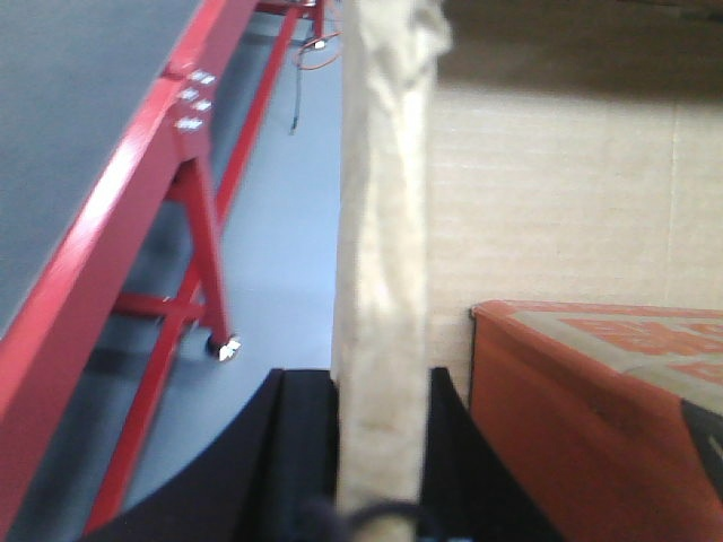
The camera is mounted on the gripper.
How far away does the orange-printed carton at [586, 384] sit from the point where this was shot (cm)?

The camera is 19.8 cm from the orange-printed carton at [586, 384].

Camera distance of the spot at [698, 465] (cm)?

It's about 14.6 cm away.

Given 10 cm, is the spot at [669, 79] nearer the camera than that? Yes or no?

no

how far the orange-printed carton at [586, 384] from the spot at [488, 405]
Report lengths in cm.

Estimated: 6.3 cm.

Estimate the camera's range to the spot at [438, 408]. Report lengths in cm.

Roughly 9.6 cm from the viewpoint.

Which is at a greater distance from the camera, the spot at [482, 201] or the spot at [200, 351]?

It would be the spot at [200, 351].

